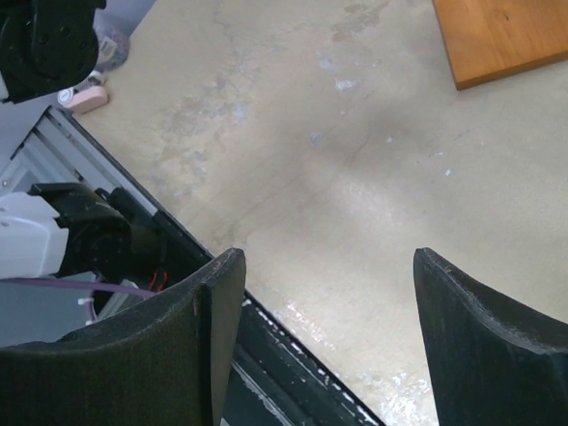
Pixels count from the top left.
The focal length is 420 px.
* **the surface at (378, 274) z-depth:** 417 mm
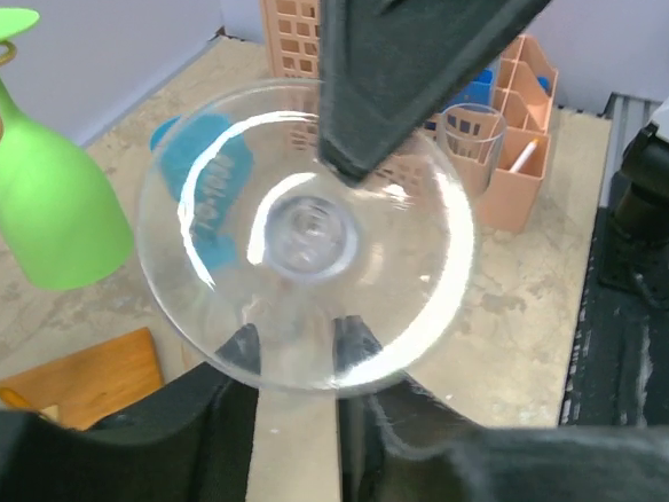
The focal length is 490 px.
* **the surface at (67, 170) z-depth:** 314 mm
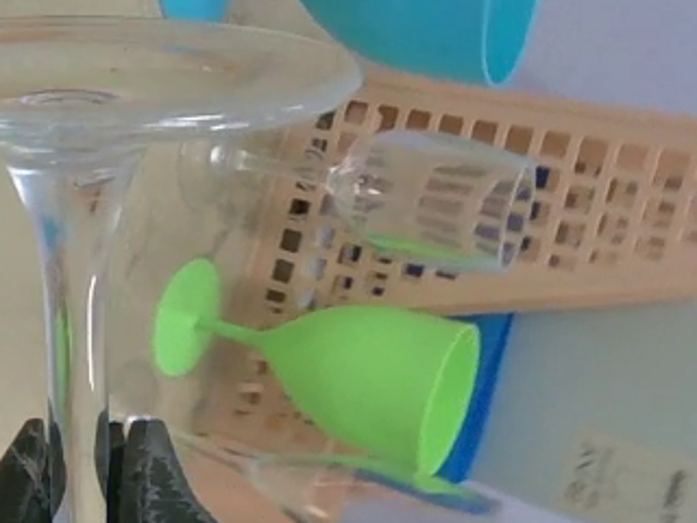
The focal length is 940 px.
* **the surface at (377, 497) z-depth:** 472 mm
